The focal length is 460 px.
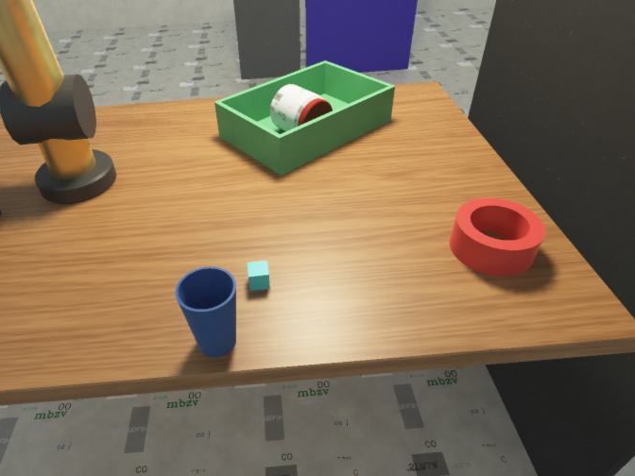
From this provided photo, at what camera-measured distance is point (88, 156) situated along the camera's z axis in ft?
2.491

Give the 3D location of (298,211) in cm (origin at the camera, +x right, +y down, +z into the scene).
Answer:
(-3.2, -4.4, 74.6)

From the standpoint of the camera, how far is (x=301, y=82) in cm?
101.0

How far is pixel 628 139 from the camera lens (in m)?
0.714

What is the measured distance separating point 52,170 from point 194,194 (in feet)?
0.796

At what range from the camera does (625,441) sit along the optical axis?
771 millimetres

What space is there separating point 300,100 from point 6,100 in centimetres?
48.5

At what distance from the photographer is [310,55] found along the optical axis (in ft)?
8.563

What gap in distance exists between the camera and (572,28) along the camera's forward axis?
0.812 meters

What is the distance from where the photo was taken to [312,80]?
3.378 feet

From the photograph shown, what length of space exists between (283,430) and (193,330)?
0.688 meters

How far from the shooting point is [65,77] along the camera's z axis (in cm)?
68.1

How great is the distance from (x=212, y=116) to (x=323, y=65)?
27.4 centimetres

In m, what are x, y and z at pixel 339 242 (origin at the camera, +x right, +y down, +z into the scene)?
(0.032, 0.006, 0.689)

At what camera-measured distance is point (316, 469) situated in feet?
3.349

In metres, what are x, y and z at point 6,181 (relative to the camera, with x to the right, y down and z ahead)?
(-0.579, -0.105, 0.806)

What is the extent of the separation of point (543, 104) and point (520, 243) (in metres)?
0.418

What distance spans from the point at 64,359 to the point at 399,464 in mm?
789
